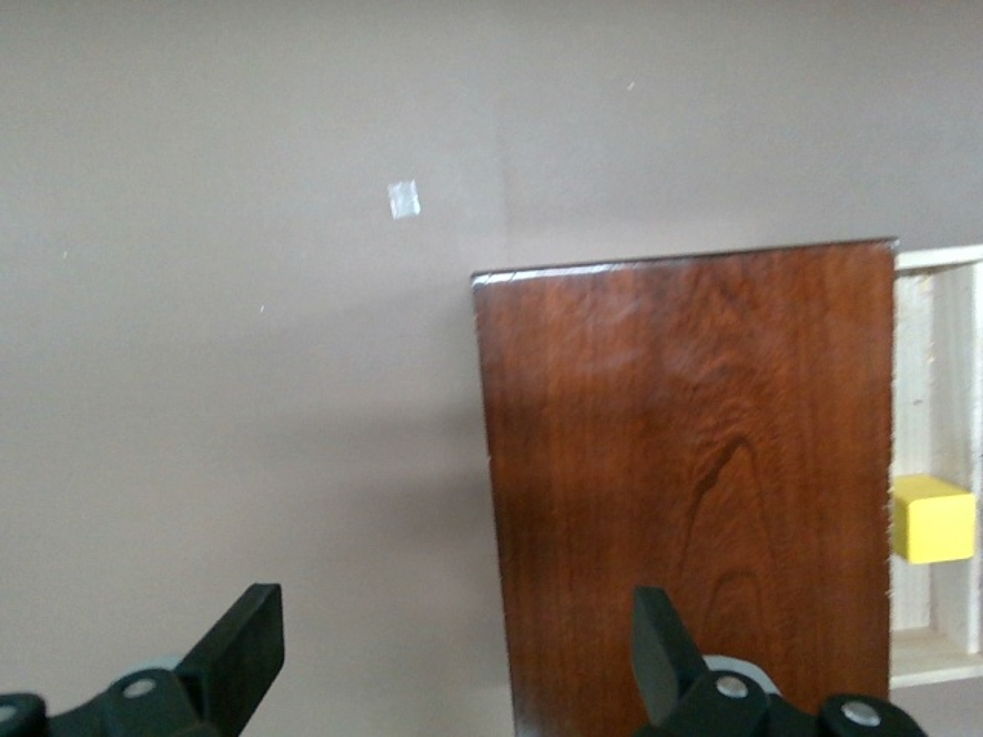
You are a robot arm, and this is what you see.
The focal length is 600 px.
left or right for the box at column 690, row 490
Tell me briefly. Answer: Going by the photo, right.
Determine if the end effector, advanced 90 millimetres along its pointing direction, would still be short of the box at column 690, row 490. Answer: yep
